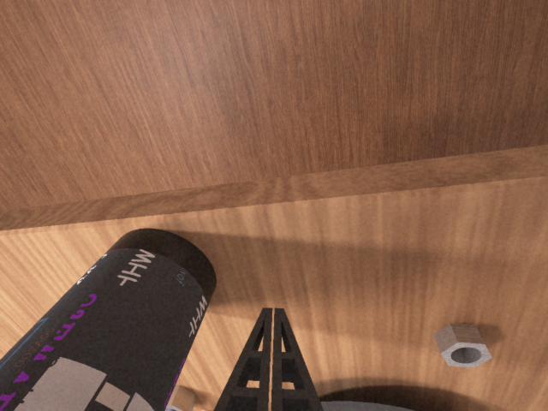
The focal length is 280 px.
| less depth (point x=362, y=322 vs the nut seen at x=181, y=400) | point x=362, y=322 |
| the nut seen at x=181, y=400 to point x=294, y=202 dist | 18.7 cm |
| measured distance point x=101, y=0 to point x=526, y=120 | 99.6 cm |
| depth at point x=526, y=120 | 63.9 cm |
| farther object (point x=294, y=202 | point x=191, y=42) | point x=191, y=42 |
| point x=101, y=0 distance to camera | 64.0 cm |
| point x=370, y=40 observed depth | 60.4 cm |
